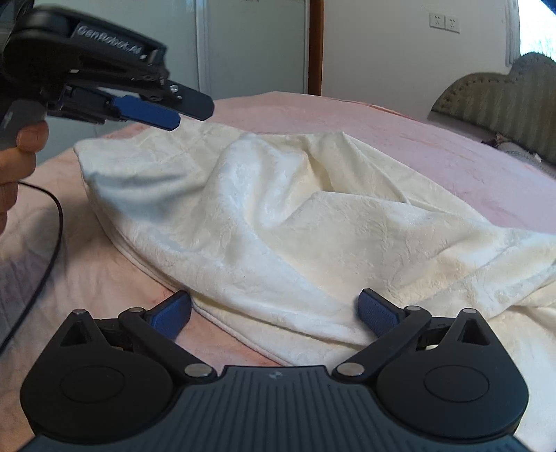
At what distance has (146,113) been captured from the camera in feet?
0.551

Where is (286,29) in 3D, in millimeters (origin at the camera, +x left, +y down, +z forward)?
(-24, -1211, 1162)

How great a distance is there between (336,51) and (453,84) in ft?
2.617

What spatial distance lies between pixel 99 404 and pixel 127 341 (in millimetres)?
42

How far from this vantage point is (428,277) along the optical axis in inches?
5.17

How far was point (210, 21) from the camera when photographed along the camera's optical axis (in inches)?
31.62

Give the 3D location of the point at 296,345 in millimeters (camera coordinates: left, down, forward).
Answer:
(-7, 53, 119)

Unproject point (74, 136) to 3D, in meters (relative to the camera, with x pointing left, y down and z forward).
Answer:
(0.696, -0.337, 0.615)

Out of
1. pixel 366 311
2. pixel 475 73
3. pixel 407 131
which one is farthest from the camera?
pixel 475 73

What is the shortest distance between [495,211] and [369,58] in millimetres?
1536

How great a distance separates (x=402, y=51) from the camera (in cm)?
111.6

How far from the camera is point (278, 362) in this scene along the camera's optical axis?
116mm

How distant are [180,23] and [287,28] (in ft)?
2.392

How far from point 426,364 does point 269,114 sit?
56.7 cm

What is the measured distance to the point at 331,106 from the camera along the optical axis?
65.8 centimetres

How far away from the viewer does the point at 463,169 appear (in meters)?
0.329

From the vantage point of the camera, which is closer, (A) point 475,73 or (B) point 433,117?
(A) point 475,73

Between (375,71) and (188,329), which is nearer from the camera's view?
(188,329)

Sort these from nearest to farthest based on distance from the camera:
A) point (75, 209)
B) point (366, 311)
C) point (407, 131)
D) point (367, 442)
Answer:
point (367, 442)
point (366, 311)
point (75, 209)
point (407, 131)

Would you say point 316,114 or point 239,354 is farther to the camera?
point 316,114

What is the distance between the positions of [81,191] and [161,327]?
0.304 m

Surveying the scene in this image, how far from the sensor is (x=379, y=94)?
53.98 inches

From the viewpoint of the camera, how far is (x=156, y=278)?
0.476 feet
